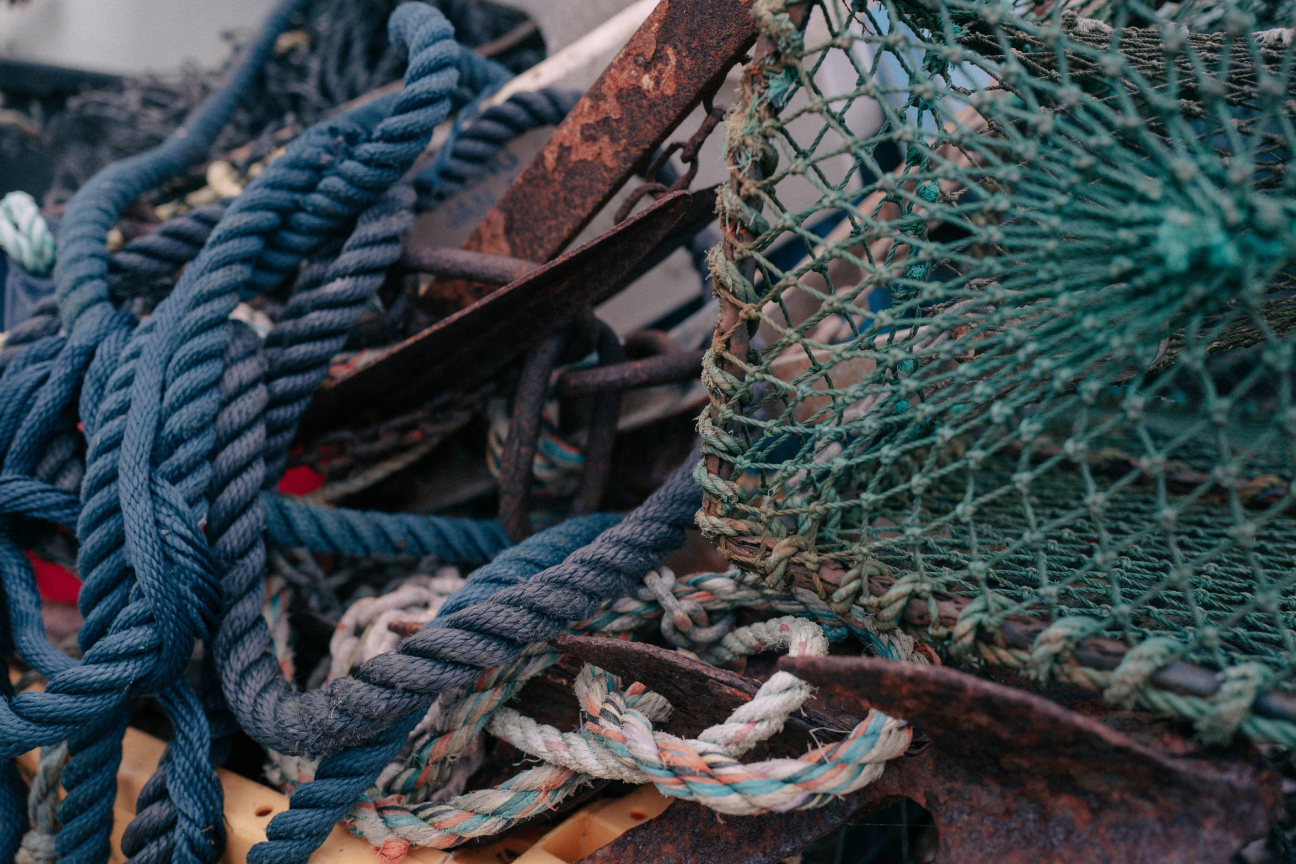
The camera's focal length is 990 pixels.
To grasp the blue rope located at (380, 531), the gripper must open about 1.0 in.
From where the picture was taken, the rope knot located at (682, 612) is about 19.2 in away.
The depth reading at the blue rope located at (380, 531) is 23.4 in.
